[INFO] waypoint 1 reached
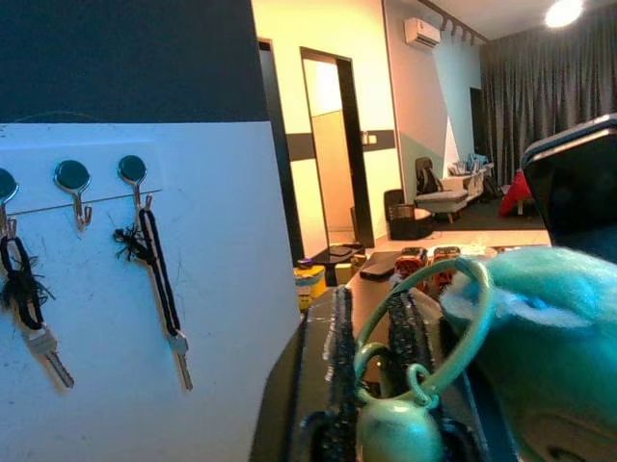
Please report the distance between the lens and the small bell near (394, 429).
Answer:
I'd estimate 6.5 centimetres.
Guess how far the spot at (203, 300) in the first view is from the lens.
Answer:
Its depth is about 33.4 centimetres.
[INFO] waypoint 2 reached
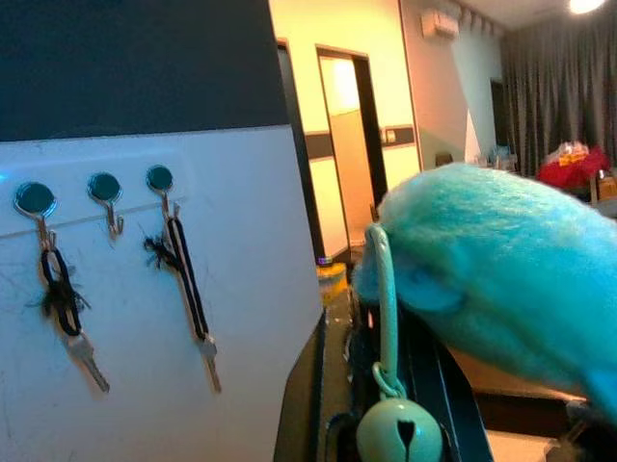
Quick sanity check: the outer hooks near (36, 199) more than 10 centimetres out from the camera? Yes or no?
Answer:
Yes
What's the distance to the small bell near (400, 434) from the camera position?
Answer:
I'd estimate 6.3 centimetres.
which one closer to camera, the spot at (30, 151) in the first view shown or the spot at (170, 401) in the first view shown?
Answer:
I'd say the spot at (30, 151) in the first view shown.
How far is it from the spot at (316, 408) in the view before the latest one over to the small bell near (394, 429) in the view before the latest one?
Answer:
Approximately 1.3 centimetres.
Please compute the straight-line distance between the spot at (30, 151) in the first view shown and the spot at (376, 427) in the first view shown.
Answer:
Best guess: 26.8 centimetres.
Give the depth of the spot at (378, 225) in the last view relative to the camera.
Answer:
The spot at (378, 225) in the last view sits about 9.1 centimetres away.
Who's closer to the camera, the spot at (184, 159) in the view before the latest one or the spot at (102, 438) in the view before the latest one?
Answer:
The spot at (102, 438) in the view before the latest one is in front.
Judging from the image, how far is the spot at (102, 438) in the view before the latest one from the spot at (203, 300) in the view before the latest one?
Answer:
~11.8 centimetres
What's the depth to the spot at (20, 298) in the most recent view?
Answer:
That's 22.7 centimetres.
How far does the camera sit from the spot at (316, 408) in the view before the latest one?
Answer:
Close to 6.7 centimetres.
